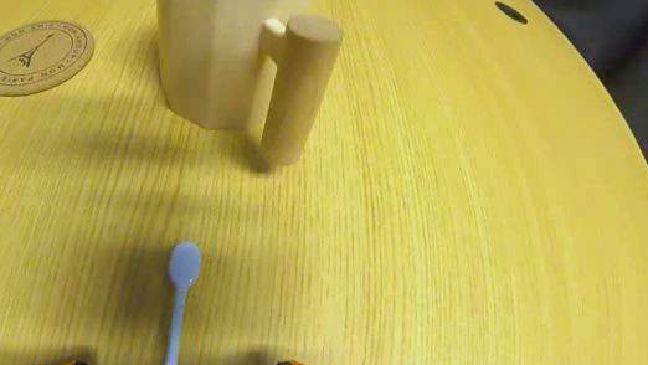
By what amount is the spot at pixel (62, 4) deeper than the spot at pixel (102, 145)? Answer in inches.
Approximately 2.6 inches.

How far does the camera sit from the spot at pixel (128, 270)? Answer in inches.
The camera is 6.1 inches from the spot at pixel (128, 270).

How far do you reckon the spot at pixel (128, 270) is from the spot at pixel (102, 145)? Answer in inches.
The distance is about 3.2 inches.

